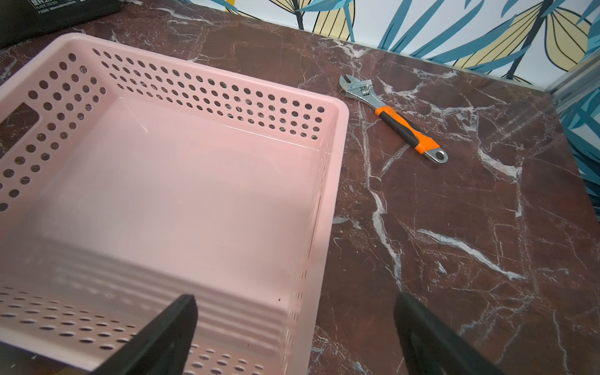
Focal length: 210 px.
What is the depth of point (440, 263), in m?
0.251
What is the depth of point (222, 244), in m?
0.240
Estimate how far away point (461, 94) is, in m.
0.377
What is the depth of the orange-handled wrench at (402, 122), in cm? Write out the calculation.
Real span: about 20.2 cm
Edge pixels: (341, 76), (447, 156)
Apparent span = sqrt((447 - 341)^2 + (156 - 76)^2) = 133 px
Depth = focal length * real span / apparent span = 210 * 20.2 / 133 = 31.9 cm
